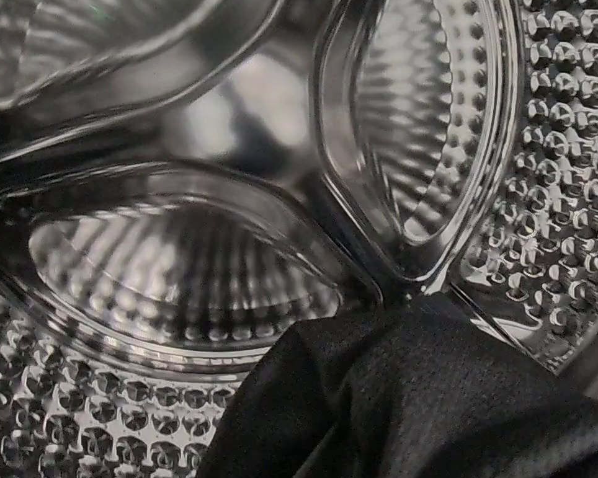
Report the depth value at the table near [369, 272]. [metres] Not in the image
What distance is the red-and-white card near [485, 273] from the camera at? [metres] Red-and-white card not found
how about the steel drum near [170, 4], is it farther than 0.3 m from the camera No
